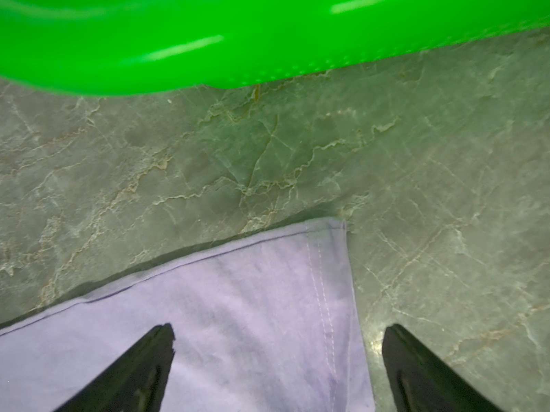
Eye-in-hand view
To get my fingers lined up with the purple fabric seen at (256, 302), which way and how far do I move sideways in metres? Leave out the unit. Count right as positive.
=> -0.014
Estimate the distance between the camera and the purple fabric. (in metres) Leave out the unit.
=> 0.141
